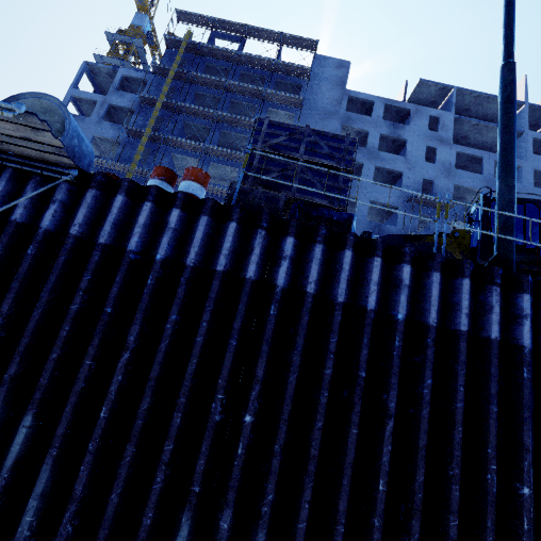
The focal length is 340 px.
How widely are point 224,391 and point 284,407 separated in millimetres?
911

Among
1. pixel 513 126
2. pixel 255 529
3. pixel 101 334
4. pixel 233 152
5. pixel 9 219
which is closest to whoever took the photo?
pixel 255 529

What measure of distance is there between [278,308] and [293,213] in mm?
2441

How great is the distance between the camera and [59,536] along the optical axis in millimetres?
4326

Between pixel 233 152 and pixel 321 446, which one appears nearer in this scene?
pixel 321 446

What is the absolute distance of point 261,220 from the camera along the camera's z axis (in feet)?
19.0

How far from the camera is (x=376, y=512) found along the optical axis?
4.72m

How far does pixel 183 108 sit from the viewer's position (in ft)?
110

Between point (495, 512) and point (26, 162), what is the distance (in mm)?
8953

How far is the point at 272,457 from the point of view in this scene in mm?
4807

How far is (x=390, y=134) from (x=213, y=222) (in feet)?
116

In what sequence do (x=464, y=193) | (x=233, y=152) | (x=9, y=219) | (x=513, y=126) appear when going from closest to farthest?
(x=9, y=219) < (x=513, y=126) < (x=233, y=152) < (x=464, y=193)

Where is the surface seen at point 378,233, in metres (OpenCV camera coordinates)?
(10.11, -3.49, 32.39)

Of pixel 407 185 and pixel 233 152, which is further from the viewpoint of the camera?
pixel 407 185

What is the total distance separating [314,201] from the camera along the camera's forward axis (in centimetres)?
703

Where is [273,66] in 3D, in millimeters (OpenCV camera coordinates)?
(244, -21879, 36110)

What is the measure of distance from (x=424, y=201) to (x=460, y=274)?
30.0 m

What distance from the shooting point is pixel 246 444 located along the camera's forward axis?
481 cm

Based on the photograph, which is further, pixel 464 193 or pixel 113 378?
pixel 464 193

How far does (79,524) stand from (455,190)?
4036 centimetres

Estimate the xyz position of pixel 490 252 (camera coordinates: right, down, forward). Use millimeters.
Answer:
(6395, -526, 10185)

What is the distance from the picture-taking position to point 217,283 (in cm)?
543

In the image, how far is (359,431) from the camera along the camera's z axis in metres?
5.03
